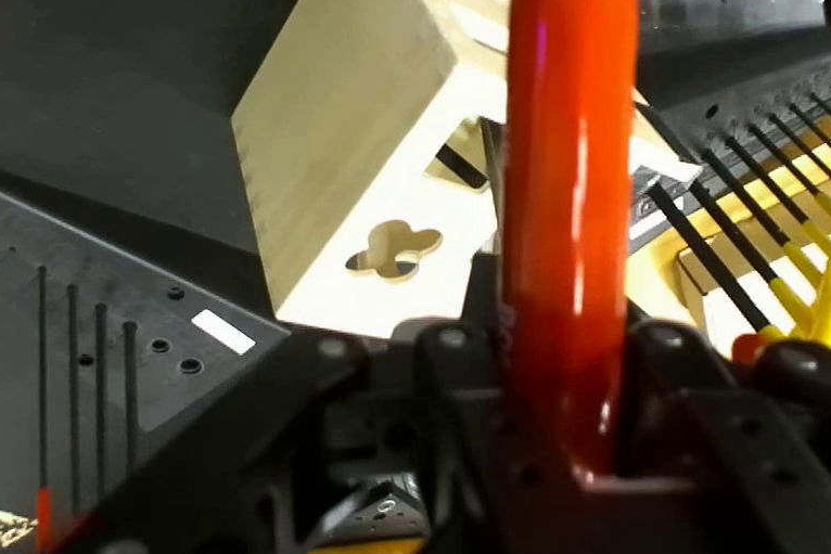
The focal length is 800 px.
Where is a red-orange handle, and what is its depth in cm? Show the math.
Location: (574, 181)
Opposite edges: (501, 217), (628, 222)
Apparent size = sqrt((628 - 501)^2 + (222 - 217)^2) = 127 px
Physical size ≈ 1.9 cm
Depth = focal length * physical size / apparent size = 800 * 1.9 / 127 = 12.0 cm
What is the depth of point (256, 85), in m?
0.406
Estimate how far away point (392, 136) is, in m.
0.294
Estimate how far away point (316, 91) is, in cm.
34.8
